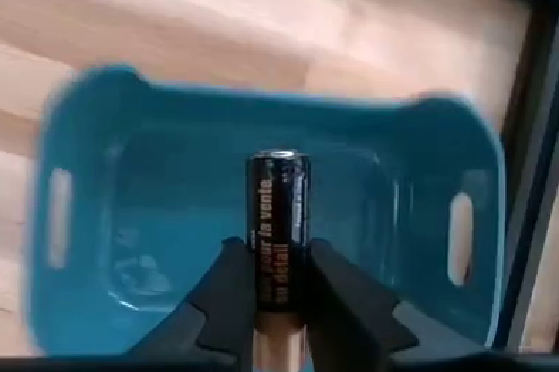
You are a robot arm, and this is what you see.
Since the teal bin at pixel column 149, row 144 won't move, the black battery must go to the left in the image to meet it.
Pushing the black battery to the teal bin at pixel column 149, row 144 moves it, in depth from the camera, farther
